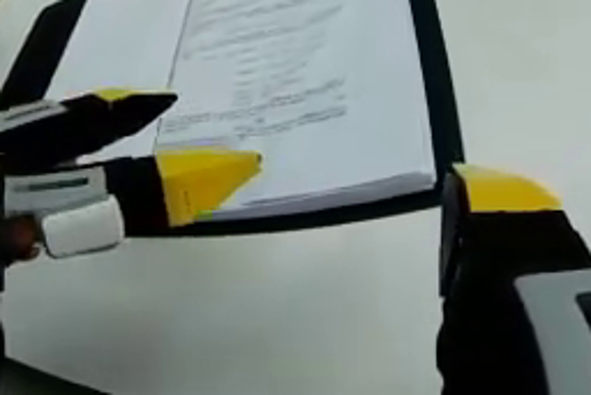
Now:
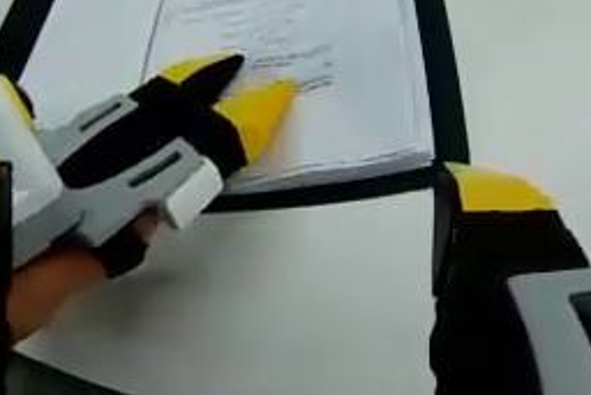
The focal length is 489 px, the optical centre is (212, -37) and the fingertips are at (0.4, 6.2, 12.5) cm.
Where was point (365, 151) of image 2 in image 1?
[373, 175]
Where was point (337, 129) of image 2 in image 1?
[347, 156]
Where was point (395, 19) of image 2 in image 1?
[401, 56]
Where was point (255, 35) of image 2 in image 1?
[269, 72]
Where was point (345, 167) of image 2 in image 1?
[353, 190]
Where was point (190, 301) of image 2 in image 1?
[201, 315]
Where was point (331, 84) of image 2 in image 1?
[343, 115]
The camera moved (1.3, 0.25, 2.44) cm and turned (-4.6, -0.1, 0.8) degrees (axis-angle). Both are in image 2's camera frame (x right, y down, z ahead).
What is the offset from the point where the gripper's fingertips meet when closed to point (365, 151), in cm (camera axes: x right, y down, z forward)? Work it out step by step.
Match in image 1: (373, 175)
Lens distortion: too large to triangulate
Depth: about 19.7 cm
Right of the camera: about 6.8 cm
Down from the camera: about 8.3 cm
Offset = (right, down, depth) - fingertips = (6.8, 8.3, 19.7) - (0.4, 6.2, 12.5) = (6.4, 2.1, 7.2) cm
Is that point where the fingertips would close? no
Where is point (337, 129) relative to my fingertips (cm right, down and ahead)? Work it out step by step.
Match in image 1: (347, 156)
Lens distortion: too large to triangulate
Depth: about 21.4 cm
Right of the camera: about 5.8 cm
Down from the camera: about 7.8 cm
Offset = (right, down, depth) - fingertips = (5.8, 7.8, 21.4) - (0.4, 6.2, 12.5) = (5.4, 1.6, 8.9) cm
Is that point where the fingertips would close? no
